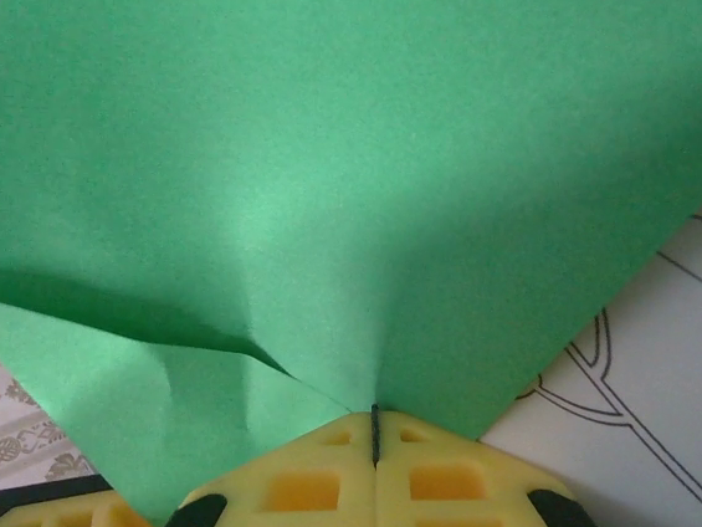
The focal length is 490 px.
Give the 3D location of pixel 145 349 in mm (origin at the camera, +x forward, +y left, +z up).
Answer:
(90, 37, -16)

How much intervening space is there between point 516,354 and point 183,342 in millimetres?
61

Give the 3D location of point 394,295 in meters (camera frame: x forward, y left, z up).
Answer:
(0.072, -0.006, -0.005)

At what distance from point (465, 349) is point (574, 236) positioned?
24 mm

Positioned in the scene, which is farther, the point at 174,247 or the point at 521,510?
the point at 174,247

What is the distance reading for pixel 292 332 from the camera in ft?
0.282

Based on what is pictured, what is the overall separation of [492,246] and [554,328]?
0.042ft

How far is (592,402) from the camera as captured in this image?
0.059 m

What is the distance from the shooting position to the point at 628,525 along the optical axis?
0.060m

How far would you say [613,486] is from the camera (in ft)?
0.197

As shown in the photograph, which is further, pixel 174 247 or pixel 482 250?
pixel 174 247

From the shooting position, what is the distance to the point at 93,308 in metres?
0.091

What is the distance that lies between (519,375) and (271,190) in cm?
4.4

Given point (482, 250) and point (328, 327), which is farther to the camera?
point (328, 327)

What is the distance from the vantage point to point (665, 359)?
5.1 cm

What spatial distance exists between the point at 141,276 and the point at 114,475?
0.043 m

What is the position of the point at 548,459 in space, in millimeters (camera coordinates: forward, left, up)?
(67, -28, -27)

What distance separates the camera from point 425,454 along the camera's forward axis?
0.239ft

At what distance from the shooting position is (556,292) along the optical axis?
0.058 metres

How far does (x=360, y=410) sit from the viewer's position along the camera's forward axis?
0.295ft
